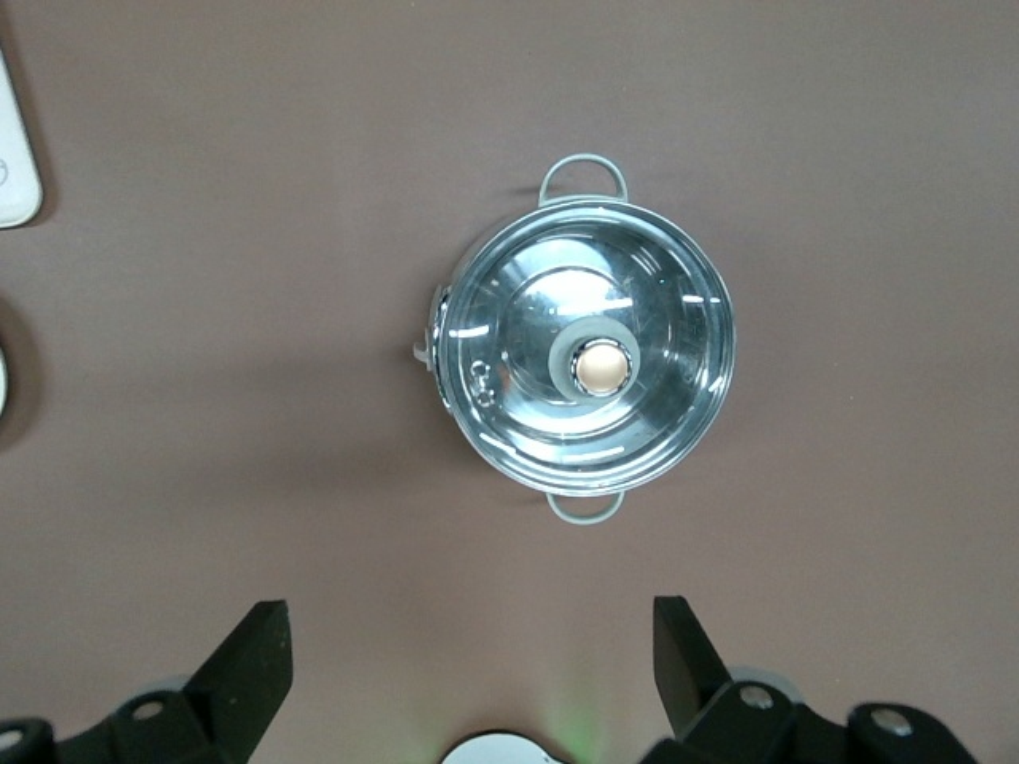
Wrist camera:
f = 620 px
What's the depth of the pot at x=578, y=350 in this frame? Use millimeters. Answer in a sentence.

The pot at x=578, y=350 sits 447 mm from the camera.

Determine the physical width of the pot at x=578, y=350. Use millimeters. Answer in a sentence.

The width of the pot at x=578, y=350 is 246 mm.

